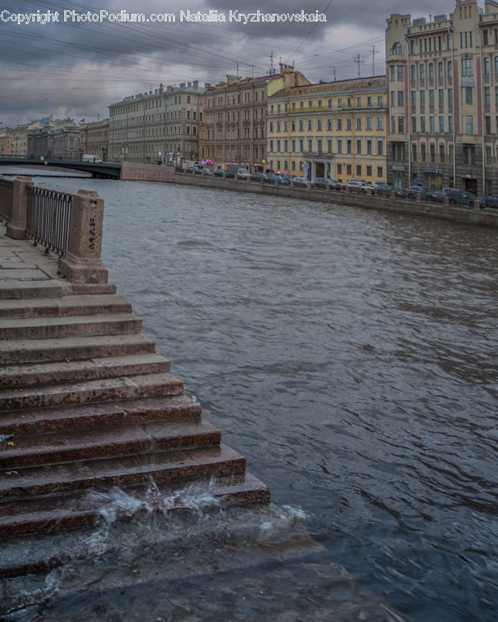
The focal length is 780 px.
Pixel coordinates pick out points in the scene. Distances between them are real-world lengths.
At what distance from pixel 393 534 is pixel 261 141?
2911 inches

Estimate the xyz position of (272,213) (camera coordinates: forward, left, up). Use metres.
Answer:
(36.09, -1.11, 4.50)

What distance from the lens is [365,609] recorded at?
164 inches

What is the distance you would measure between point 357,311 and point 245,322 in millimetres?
2231

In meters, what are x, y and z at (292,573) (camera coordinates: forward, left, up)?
(4.35, -0.25, -1.47)

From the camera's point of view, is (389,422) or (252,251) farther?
(252,251)

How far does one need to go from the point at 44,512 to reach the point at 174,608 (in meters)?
0.98

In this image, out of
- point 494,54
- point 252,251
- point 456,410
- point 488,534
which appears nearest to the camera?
point 488,534

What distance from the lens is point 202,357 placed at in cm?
934

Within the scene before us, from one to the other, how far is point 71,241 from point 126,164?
67.0 metres

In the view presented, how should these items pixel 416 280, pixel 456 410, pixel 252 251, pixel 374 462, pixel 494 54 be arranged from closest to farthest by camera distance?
pixel 374 462 < pixel 456 410 < pixel 416 280 < pixel 252 251 < pixel 494 54

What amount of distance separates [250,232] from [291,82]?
52225 millimetres

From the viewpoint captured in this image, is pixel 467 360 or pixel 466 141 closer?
pixel 467 360

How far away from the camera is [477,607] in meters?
4.33

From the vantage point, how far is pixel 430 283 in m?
16.4

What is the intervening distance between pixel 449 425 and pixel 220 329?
4467mm

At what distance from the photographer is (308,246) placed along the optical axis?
22.9m

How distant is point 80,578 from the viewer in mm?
4117

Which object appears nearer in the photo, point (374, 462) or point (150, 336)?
point (374, 462)

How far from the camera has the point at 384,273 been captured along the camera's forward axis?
58.2 feet

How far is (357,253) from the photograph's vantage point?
21.4m

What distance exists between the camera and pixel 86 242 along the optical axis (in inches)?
294

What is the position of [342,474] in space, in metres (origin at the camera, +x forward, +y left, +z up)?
(6.05, -0.73, -1.27)
